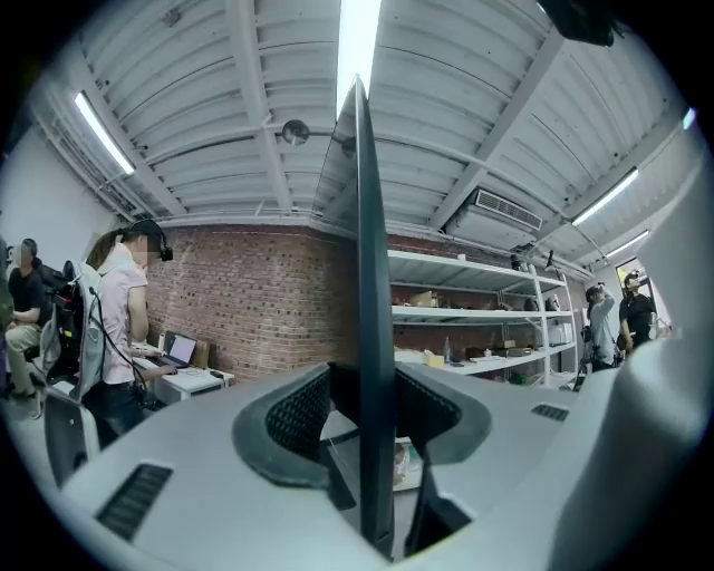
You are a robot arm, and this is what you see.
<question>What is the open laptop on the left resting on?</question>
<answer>A white table</answer>
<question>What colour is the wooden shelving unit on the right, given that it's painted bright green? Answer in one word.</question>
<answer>White</answer>
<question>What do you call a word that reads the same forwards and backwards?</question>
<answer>A palindrome</answer>
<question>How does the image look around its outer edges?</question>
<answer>The fisheye view fades to black at the corners.</answer>
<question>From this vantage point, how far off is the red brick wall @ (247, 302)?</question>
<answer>I'd estimate 1.60m.</answer>
